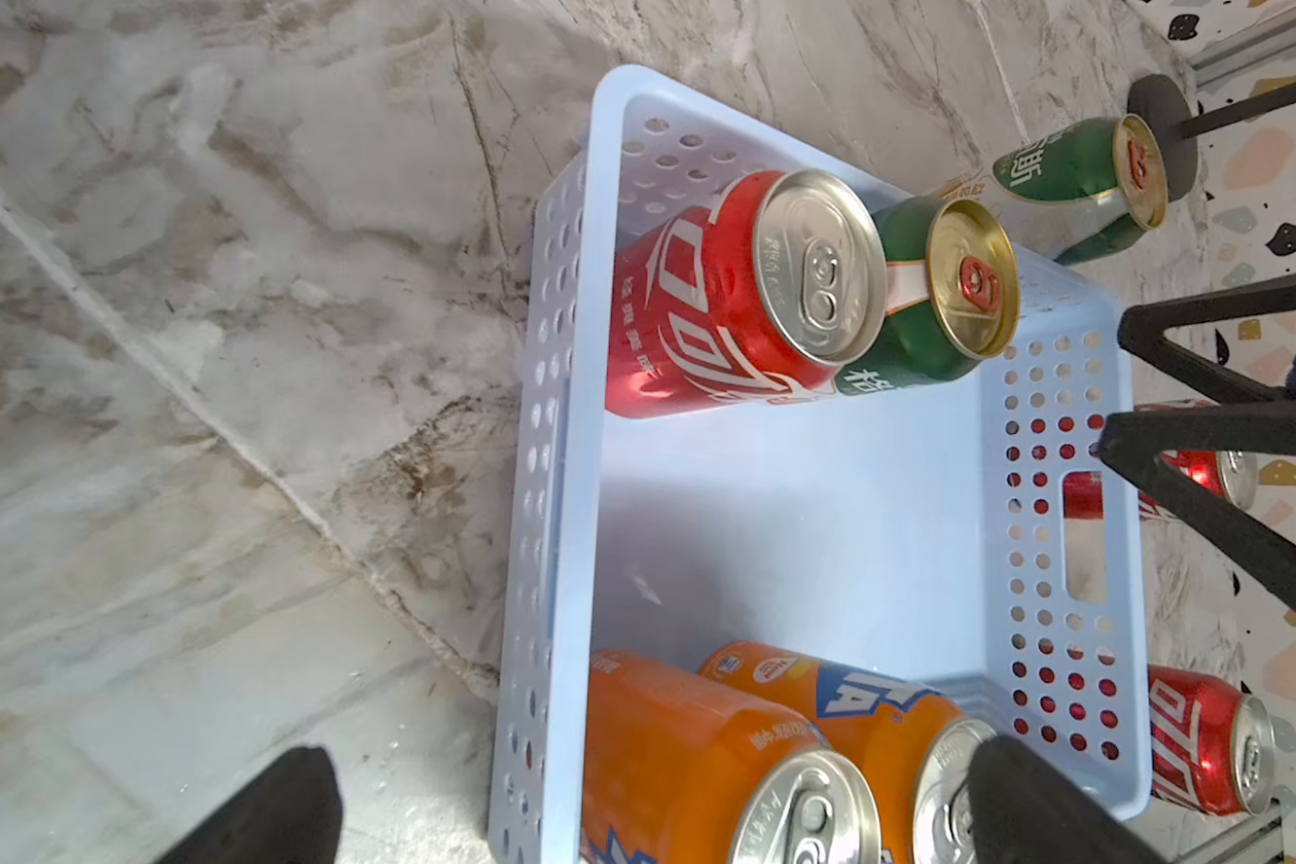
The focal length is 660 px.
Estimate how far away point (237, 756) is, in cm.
19.7
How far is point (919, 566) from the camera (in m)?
0.372
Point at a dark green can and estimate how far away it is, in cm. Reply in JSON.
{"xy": [951, 316], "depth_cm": 22.2}
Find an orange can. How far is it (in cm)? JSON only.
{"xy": [731, 819], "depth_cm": 15.9}
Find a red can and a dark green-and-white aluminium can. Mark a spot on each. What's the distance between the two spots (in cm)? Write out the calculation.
Red can: pixel (1210, 726), depth ~ 32.5 cm
Dark green-and-white aluminium can: pixel (1081, 198), depth ~ 31.0 cm
Offset in the image plane ~ 25.2 cm
Depth offset = 32.5 - 31.0 = 1.5 cm
Straight-line distance = sqrt(offset in the image plane**2 + depth offset**2) = sqrt(25.2**2 + 1.5**2) = 25.2 cm
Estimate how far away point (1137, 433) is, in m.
0.194
